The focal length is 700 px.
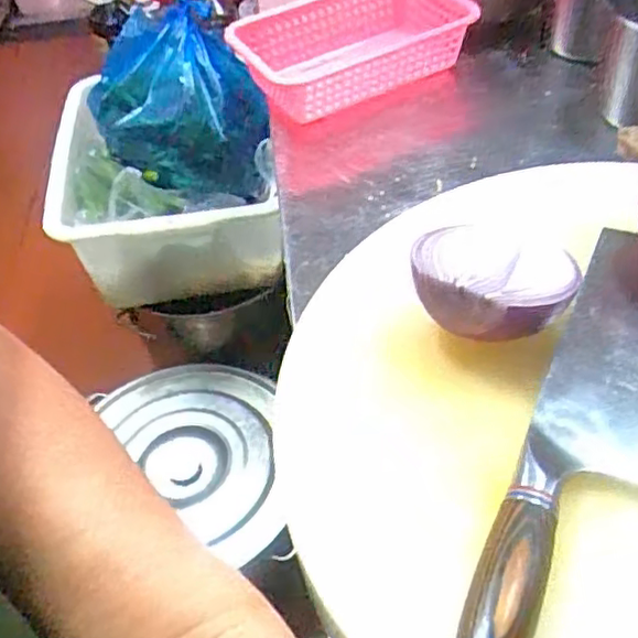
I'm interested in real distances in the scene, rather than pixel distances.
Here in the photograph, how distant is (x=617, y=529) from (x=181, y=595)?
0.22m

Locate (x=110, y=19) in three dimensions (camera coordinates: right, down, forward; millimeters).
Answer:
(-609, -877, 2130)

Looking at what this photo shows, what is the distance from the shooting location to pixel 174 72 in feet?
3.61

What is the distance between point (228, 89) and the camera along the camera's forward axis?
3.722 feet

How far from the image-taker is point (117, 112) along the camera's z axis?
1187 millimetres

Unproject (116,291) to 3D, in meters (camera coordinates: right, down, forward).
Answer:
(-0.355, -0.047, 1.250)

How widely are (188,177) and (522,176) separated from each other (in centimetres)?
75.1

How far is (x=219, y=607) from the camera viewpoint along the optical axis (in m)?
0.24

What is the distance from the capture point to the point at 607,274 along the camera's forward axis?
0.45 metres

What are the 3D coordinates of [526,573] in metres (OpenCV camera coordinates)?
(0.093, 0.114, 0.307)

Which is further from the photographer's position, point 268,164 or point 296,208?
point 268,164

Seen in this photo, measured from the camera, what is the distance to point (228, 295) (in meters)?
1.23

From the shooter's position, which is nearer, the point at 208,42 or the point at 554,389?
the point at 554,389

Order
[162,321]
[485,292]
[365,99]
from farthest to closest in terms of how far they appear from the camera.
[162,321]
[365,99]
[485,292]

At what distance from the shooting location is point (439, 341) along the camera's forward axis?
438 mm

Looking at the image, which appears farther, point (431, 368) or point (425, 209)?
point (425, 209)

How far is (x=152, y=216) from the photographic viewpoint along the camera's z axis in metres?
1.11

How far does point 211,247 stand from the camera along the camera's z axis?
1.12 m

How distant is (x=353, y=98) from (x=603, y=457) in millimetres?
496

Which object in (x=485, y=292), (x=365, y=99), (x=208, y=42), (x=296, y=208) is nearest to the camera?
(x=485, y=292)

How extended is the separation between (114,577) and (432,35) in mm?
623

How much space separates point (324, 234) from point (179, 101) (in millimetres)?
592

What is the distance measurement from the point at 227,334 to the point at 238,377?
0.08m
